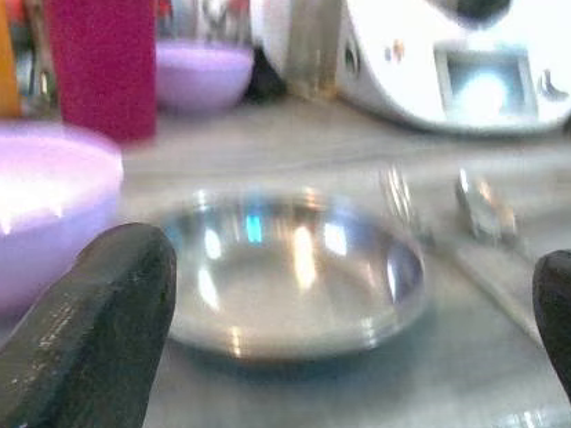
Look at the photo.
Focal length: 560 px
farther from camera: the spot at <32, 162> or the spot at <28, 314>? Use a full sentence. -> Comparing the spot at <32, 162> with the spot at <28, 314>, the object at greater depth is the spot at <32, 162>.
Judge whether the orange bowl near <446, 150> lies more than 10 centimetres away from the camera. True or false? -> I can't answer that: there isn't an orange bowl in the photo.
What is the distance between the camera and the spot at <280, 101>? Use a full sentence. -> The distance from the camera to the spot at <280, 101> comes out to 67.4 centimetres.
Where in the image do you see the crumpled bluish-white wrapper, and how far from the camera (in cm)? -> No crumpled bluish-white wrapper in view, so I can't say.
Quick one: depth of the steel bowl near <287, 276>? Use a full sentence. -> As far as I can tell, the steel bowl near <287, 276> is 30.4 centimetres from the camera.
